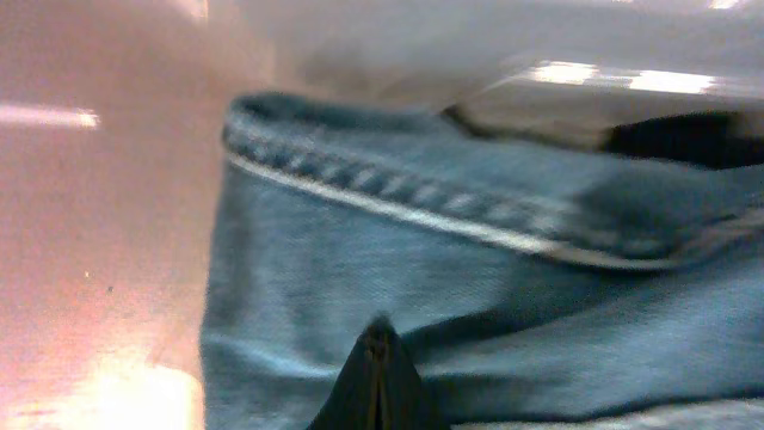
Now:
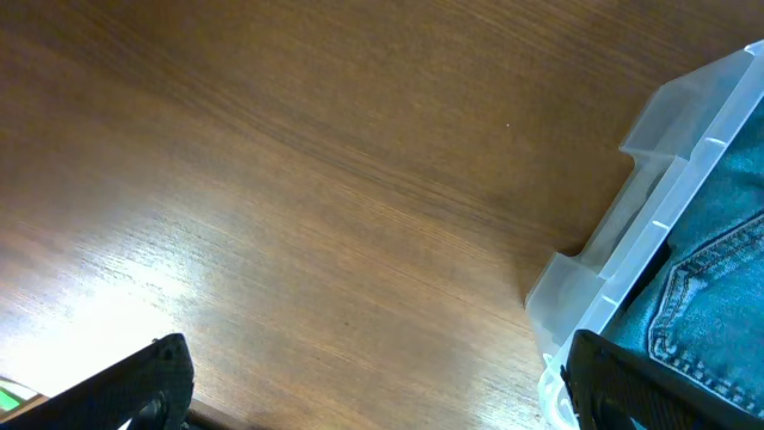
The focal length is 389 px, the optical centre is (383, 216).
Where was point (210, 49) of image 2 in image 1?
out of view
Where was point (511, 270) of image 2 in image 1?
out of view
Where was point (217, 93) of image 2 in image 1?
out of view
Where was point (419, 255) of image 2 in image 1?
out of view
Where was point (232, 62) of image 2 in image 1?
out of view
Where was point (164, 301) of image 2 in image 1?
out of view
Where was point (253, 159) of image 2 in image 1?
out of view
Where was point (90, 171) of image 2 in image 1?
out of view
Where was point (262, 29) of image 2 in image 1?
out of view
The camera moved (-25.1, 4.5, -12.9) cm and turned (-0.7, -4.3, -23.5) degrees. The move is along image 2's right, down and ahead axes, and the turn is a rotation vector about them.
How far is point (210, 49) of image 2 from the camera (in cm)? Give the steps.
In image 1: out of view, so can't triangulate
Depth ≈ 36.2 cm
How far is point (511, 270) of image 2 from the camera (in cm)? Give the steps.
In image 1: out of view, so can't triangulate
Depth ≈ 36.4 cm
